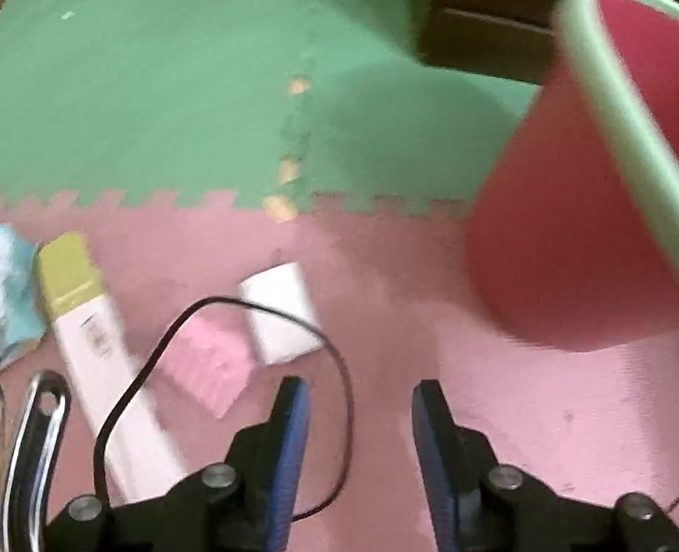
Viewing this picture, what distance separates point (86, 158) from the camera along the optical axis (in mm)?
414

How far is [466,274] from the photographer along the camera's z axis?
0.407m

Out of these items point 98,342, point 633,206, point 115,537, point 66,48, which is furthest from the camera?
point 66,48

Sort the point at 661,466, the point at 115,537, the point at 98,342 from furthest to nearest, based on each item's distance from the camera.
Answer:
1. the point at 661,466
2. the point at 98,342
3. the point at 115,537

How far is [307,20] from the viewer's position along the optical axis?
1.657 feet

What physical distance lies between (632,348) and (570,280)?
0.702ft

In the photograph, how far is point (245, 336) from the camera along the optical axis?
37.1 cm

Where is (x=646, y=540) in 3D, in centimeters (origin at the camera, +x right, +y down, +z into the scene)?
(5.4, 4.8, 5.6)

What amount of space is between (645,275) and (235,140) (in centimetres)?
38.2

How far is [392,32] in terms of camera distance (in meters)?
0.509

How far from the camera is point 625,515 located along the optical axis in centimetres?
6.4

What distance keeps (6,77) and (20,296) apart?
14.09 inches

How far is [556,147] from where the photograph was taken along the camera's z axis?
23.6cm

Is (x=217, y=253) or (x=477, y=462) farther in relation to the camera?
(x=217, y=253)

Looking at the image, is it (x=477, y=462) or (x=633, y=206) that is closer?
(x=477, y=462)

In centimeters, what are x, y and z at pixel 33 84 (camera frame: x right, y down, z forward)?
(-40.0, -24.7, 44.5)

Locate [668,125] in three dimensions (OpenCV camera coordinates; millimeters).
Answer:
(297, -137, 310)

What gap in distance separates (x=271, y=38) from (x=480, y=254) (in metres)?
0.357

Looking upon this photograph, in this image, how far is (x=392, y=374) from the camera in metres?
0.371

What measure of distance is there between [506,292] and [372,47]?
0.338 m

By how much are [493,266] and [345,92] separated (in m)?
0.253

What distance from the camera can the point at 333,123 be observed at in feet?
1.478

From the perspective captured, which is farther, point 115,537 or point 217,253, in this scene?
point 217,253
